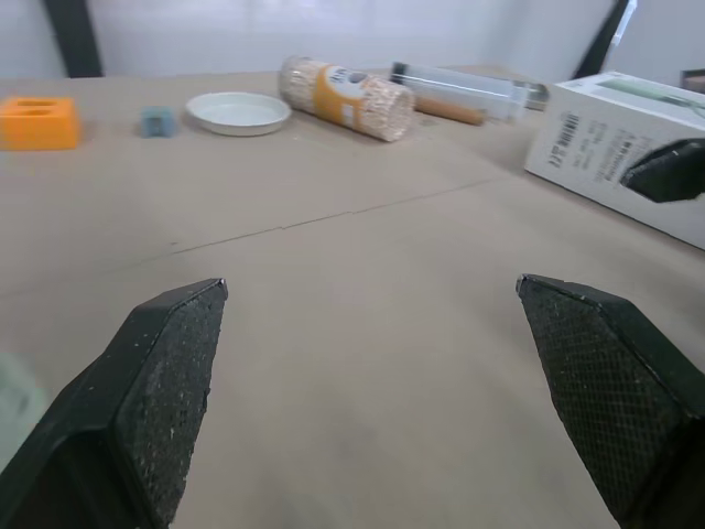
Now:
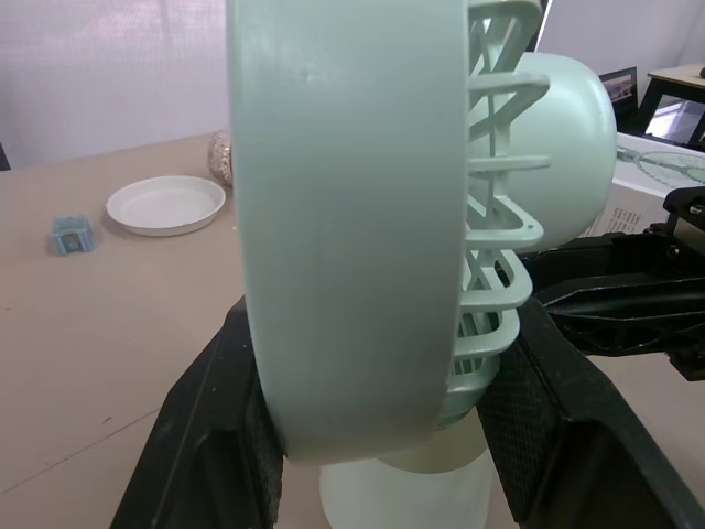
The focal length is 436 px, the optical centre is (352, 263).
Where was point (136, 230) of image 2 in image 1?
[210, 126]
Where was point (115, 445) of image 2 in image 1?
[178, 263]
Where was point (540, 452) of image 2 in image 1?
on the gripper
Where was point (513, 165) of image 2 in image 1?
out of view
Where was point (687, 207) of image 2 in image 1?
moved
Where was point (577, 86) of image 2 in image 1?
out of view
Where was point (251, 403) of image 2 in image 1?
on the gripper
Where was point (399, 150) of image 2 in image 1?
out of view
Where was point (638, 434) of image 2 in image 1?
on the gripper
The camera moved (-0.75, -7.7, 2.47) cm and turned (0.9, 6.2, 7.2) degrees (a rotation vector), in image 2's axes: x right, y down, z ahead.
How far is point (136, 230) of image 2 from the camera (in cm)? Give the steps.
In image 1: (210, 126)
Lens distortion: small
Corrected for the turn = (210, 126) rotated by (-0.9, -6.2, -7.2) degrees = (140, 150)
Disparity in y = 150 - 230 = -80 px
Pixels from centre = 150 - 263 = -113 px
Depth = (focal length * move down - pixels from centre * move ahead) / disparity = (436 * (-7.7) - (-113) * 2.47) / (-80) = (-3357.2 - (-279.11)) / (-80) = -3078.09 / (-80) = 38.5 cm
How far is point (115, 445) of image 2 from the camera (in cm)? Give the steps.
In image 1: (178, 263)
Lens distortion: small
Corrected for the turn = (178, 263) rotated by (-0.9, -6.2, -7.2) degrees = (123, 296)
Disparity in y = 296 - 445 = -149 px
Pixels from centre = 296 - 263 = 33 px
Depth = (focal length * move down - pixels from centre * move ahead) / disparity = (436 * (-7.7) - 33 * 2.47) / (-149) = (-3357.2 - 81.51) / (-149) = -3438.71 / (-149) = 23.1 cm
